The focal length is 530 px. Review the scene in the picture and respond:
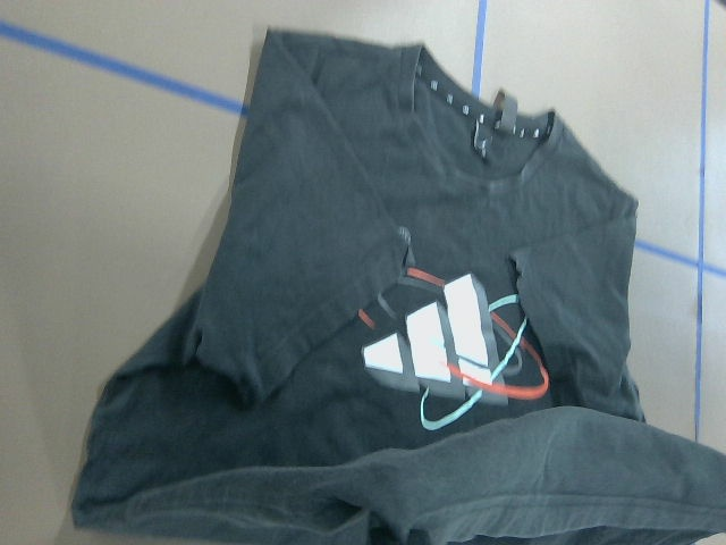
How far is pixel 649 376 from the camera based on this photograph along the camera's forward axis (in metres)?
0.62

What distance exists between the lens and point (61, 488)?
335mm

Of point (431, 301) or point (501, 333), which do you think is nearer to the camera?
point (431, 301)

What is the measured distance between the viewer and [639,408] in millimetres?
579

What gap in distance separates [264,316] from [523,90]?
0.37m

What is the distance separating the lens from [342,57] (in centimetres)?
45.7

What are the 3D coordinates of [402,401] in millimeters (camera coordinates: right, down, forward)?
(33, 108, 453)

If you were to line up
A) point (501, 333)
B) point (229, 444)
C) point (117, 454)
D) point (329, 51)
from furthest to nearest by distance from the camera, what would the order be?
point (501, 333) > point (329, 51) > point (229, 444) > point (117, 454)

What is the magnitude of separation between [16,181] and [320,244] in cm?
21.1

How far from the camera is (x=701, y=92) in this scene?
2.390ft

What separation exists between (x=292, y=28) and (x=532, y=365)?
388 mm

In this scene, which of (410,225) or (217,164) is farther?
(410,225)

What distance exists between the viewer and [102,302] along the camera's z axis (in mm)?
356

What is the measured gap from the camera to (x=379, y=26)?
48.3cm

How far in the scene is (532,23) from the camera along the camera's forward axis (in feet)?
1.90

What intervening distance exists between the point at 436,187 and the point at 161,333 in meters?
0.27

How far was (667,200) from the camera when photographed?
0.67 m

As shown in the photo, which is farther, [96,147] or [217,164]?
[217,164]

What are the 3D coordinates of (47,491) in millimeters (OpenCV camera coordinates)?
(-199, 136, 331)

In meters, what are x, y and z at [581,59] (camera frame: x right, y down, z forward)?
(0.253, -0.251, 0.612)

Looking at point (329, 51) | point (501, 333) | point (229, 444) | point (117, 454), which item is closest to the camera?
point (117, 454)

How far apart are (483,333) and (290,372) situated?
199mm

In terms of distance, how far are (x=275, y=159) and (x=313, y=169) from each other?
0.03 m
